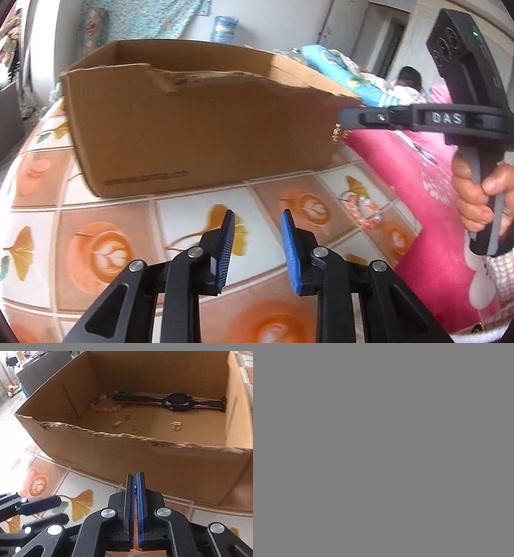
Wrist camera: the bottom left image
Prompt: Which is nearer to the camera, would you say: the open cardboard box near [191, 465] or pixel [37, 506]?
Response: the open cardboard box near [191, 465]

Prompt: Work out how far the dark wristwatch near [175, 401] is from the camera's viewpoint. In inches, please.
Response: 11.8 in

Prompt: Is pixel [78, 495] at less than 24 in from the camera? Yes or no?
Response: yes

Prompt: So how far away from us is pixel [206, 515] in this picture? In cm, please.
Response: 18.7 cm

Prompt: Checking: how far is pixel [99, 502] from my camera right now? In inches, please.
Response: 9.2 in

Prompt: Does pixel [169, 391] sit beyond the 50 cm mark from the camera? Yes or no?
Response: no

